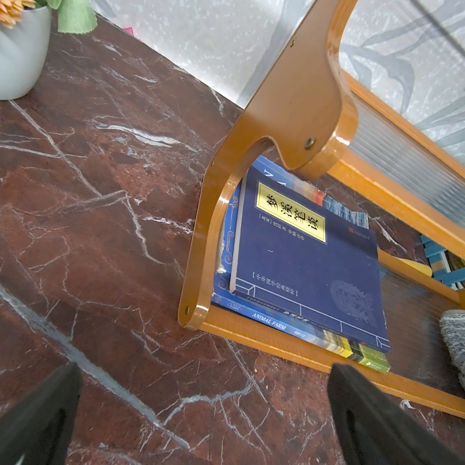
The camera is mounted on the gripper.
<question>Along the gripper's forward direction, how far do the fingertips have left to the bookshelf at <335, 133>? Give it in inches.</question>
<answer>2.4</answer>
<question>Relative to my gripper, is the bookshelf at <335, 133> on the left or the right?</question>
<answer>right</answer>
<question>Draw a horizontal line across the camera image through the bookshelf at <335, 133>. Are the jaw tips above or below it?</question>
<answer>below</answer>
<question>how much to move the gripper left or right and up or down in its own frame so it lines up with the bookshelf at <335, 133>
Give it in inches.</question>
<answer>right 2.3; up 2.8</answer>
